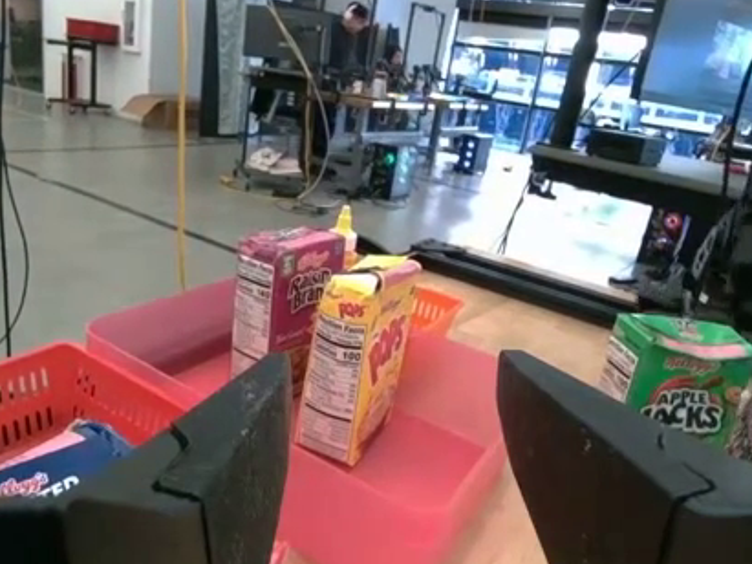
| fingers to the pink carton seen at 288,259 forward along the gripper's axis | 0.277 m |
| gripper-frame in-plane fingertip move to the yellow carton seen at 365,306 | right 0.005 m and down 0.080 m |
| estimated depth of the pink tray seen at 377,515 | 0.269 m |
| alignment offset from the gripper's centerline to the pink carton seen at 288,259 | left 0.043 m and down 0.074 m |
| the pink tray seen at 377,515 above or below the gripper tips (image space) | below |
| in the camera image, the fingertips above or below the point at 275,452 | above |
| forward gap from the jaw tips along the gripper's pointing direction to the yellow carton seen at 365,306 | 0.212 m |
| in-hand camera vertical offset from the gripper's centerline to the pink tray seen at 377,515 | down 0.143 m |
